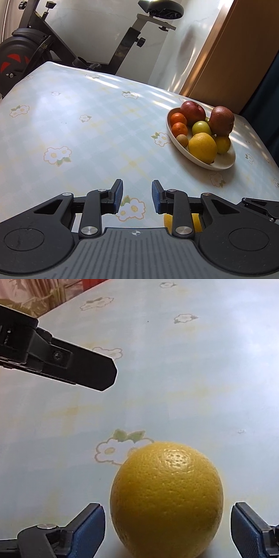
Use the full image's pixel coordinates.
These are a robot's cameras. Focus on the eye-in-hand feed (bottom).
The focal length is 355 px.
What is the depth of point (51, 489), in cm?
23.4
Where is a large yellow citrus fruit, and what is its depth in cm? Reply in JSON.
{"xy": [166, 505], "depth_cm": 12.8}
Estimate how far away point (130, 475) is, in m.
0.138
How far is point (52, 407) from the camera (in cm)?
30.2
